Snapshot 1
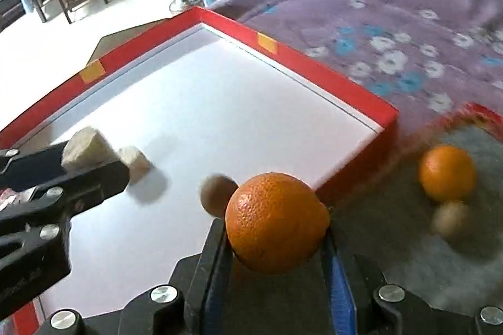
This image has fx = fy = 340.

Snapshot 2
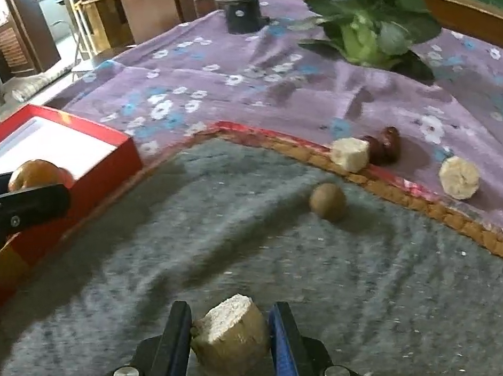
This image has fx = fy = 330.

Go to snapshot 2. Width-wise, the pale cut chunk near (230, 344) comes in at 1.1 inches.
